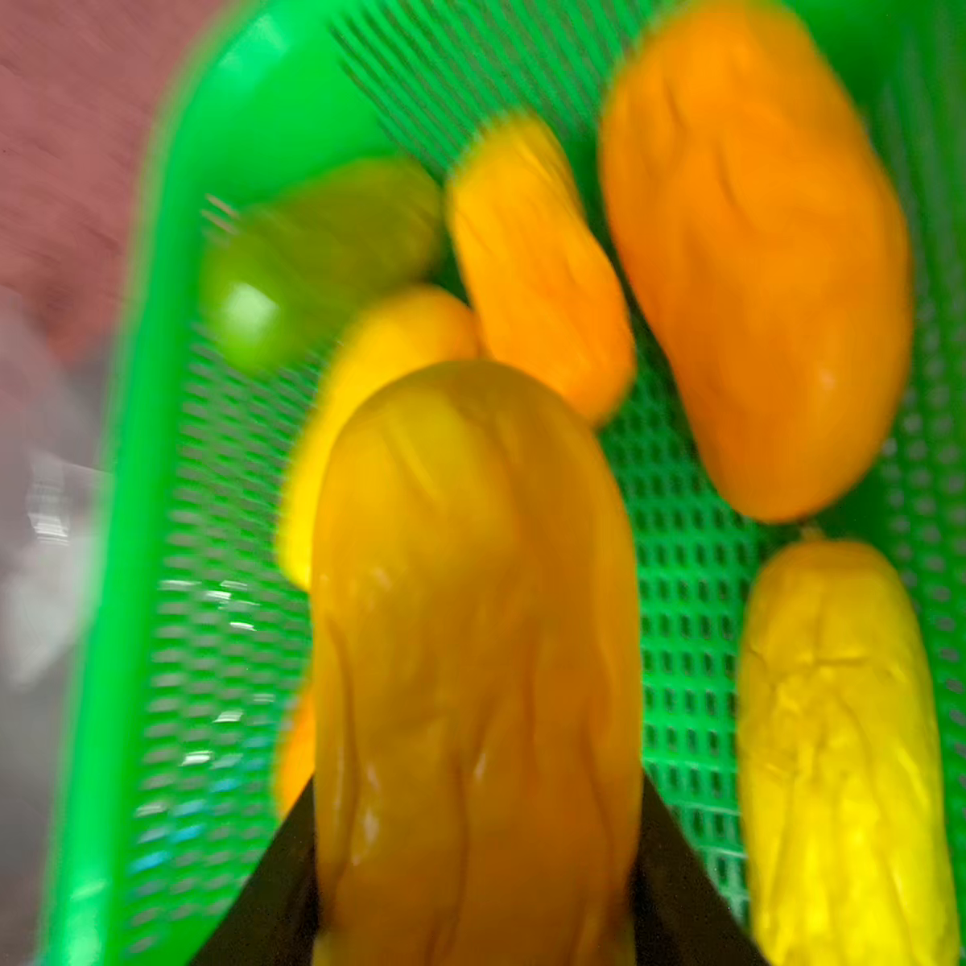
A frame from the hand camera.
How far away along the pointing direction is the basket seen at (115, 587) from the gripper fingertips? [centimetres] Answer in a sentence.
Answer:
The approach depth from the fingertips to the basket seen at (115, 587) is about 8.0 centimetres.
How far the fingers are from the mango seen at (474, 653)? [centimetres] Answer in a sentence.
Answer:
Measured at the fingertips, my distance to the mango seen at (474, 653) is 3.8 centimetres.
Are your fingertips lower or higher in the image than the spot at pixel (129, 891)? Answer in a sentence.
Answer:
In the image, the fingertips appear higher than the spot at pixel (129, 891).
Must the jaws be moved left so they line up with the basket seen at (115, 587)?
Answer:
yes
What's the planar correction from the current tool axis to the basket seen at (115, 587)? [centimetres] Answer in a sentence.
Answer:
The alignment correction needed for the basket seen at (115, 587) in the gripper's own frame is 12.0 centimetres to the left and 2.3 centimetres down.
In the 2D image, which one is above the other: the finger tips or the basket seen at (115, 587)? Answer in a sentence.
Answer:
The basket seen at (115, 587) appears above the finger tips in the 2D image.
